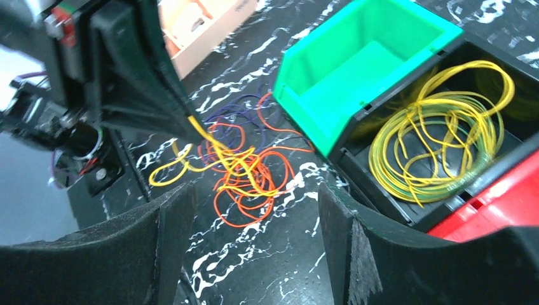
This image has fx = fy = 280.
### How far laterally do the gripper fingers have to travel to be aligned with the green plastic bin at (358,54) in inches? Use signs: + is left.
-5.4

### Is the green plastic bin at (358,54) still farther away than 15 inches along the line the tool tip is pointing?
No.

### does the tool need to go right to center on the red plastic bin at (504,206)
Yes.

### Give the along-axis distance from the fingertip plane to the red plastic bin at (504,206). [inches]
0.6

